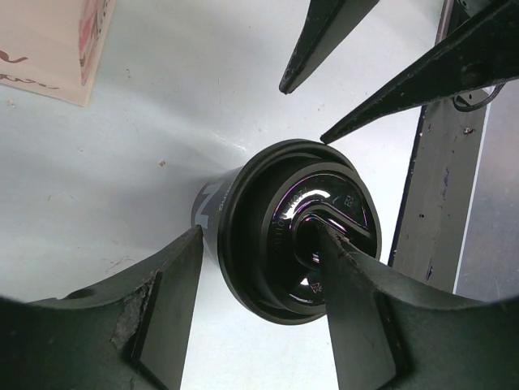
How far should the hand move laterally to line up with the bag located at (x=51, y=38)? Measure in cm. -> 6.9 left
Along the approach vector, what's the offset from the TCP to the bag located at (x=51, y=38)? Measure in cm. -> 2.8
